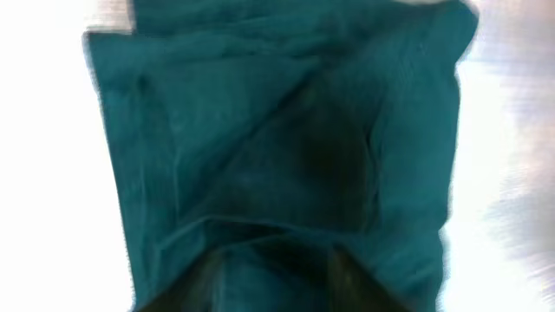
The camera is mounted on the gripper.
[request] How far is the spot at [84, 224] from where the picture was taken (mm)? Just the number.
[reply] 173
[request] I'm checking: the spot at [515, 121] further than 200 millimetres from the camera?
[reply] Yes
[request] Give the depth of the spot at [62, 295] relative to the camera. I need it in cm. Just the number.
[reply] 17.5
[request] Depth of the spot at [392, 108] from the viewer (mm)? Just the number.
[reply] 237
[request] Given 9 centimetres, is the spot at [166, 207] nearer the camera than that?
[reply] No
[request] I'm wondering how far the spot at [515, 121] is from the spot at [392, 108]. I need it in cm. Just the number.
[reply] 17.5
